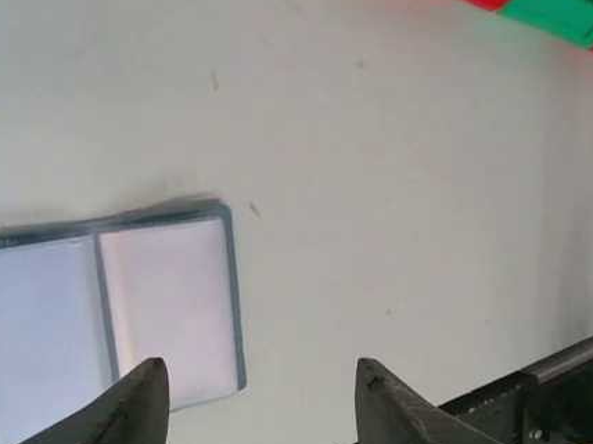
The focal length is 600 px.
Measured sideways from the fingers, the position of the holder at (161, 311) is 50 millimeters left.
